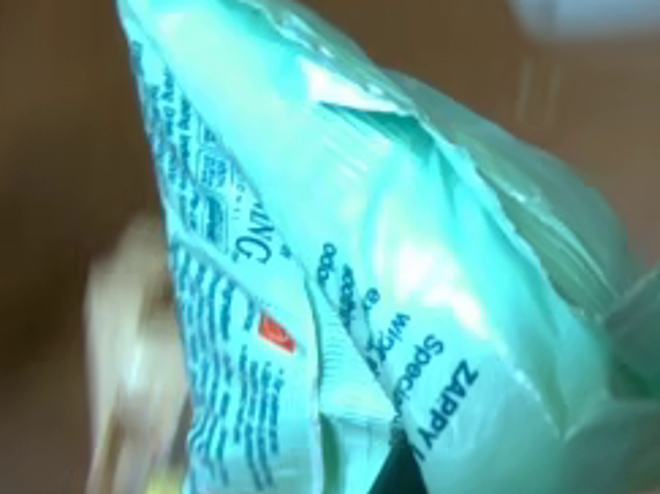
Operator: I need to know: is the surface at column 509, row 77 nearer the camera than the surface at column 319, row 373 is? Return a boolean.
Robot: False
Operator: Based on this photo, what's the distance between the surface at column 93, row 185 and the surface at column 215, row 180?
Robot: 49.1 centimeters.
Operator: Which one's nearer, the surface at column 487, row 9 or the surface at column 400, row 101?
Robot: The surface at column 400, row 101.
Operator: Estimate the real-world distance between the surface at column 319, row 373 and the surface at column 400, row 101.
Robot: 3.3 centimeters.
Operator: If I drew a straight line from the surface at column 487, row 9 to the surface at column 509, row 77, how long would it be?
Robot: 4.5 centimeters.
